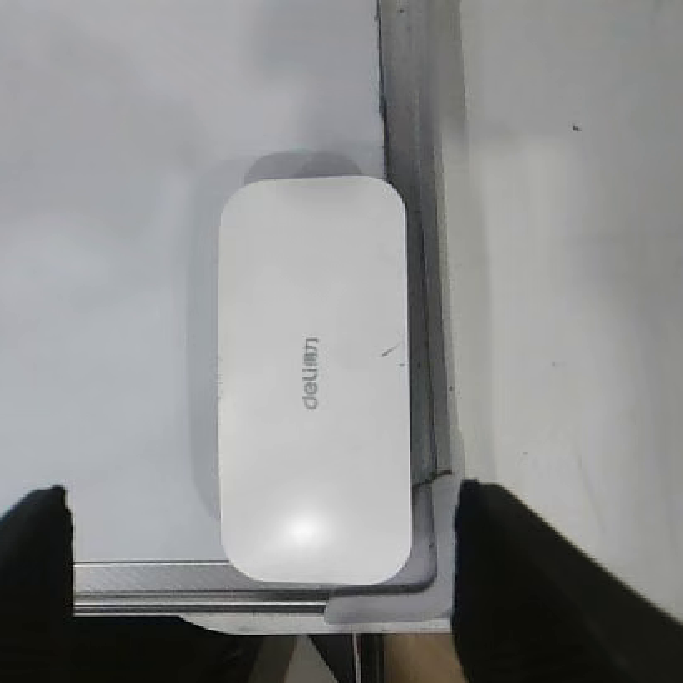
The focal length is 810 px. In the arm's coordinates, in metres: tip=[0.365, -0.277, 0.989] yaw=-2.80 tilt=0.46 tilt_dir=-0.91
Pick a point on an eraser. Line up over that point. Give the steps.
Eraser: at (313, 426)
Spot straight below the gripper: (319, 449)
Error right in the image ≈ -0.002 m
Error up in the image ≈ 0.008 m
Image right, in the arm's axes = (cos(yaw), sin(yaw)) = (cos(-2.80), sin(-2.80)) = (-0.942, -0.335)
Image up, in the arm's axes = (-sin(yaw), cos(yaw)) = (0.335, -0.942)
Move = error right · image right + error up · image up = -0.002 · (-0.942, -0.335) + 0.008 · (0.335, -0.942) = (0.005, -0.007) m
New position = tip + move = (0.365, -0.277) + (0.005, -0.007) = (0.370, -0.284) m
Length of the move = √(0.005² + (-0.007)²) = 0.009 m
Lined up already (within 0.02 m)? 0.009 < 0.02, so yes
